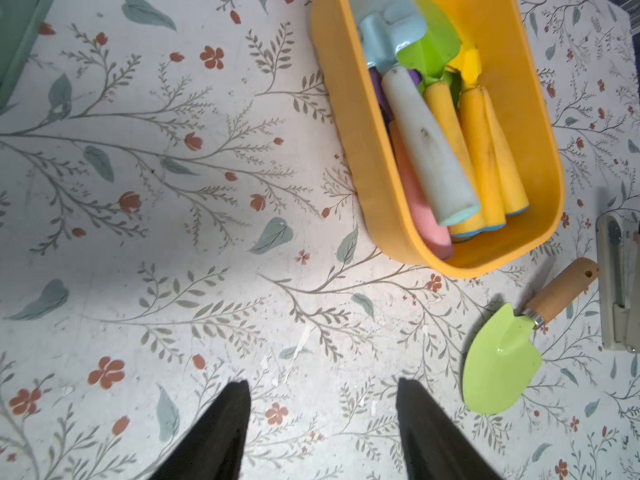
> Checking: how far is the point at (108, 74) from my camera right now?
16.8 cm
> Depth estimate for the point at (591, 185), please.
34.6 cm
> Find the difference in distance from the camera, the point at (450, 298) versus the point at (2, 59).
10.6 cm
